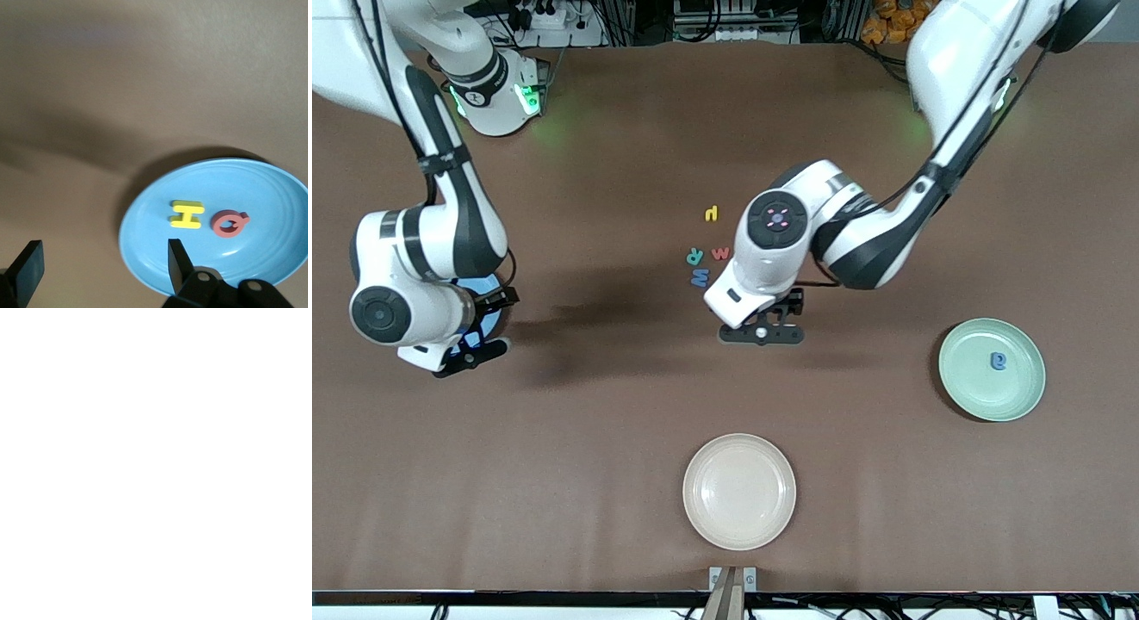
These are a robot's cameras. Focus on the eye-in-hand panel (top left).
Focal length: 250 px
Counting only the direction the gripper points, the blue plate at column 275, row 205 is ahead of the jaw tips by 8.7 cm.
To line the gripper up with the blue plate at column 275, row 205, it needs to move 16.8 cm to the right.
